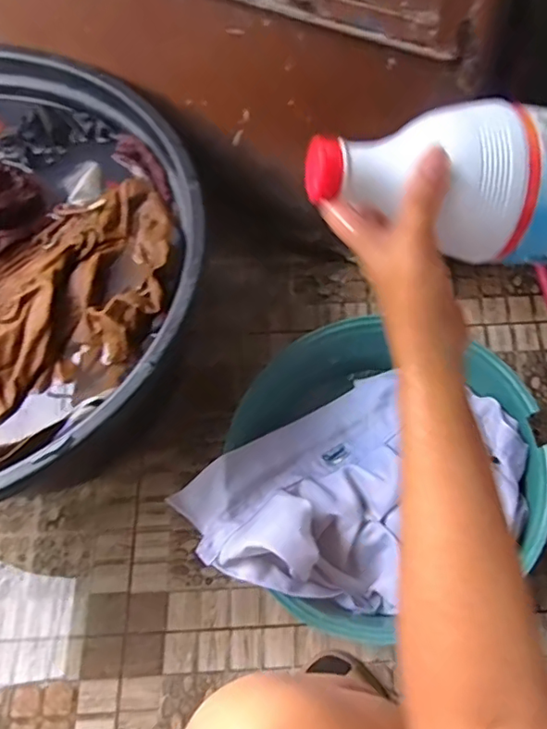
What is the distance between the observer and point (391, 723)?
270mm

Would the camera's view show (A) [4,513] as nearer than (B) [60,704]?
No

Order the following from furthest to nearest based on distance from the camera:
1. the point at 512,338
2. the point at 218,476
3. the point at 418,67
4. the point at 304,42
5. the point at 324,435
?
the point at 512,338 > the point at 324,435 > the point at 218,476 > the point at 304,42 > the point at 418,67

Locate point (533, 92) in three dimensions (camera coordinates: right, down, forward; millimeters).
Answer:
(390, -399, 811)

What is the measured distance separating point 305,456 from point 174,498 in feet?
0.541

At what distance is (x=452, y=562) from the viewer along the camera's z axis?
10.28 inches

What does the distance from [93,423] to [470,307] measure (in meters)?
0.546

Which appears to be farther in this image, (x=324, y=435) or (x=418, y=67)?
(x=324, y=435)

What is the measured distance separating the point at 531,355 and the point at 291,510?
432mm

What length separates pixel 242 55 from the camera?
622 millimetres

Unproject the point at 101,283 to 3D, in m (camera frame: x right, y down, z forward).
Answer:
(-0.180, -0.083, 0.664)

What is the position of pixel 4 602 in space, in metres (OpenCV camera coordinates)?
(-0.318, 0.296, 0.722)

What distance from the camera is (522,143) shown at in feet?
0.943

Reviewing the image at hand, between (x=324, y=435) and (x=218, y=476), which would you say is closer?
(x=218, y=476)

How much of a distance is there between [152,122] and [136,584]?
0.548 metres

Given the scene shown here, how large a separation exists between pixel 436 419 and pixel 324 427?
0.416 m

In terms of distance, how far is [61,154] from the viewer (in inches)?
29.43

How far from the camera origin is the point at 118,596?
2.318 feet

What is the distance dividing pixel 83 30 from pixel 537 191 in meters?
0.598

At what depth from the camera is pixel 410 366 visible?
0.306m

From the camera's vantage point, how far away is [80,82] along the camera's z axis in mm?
737

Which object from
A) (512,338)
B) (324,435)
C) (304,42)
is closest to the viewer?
(304,42)

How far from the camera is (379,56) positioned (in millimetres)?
540
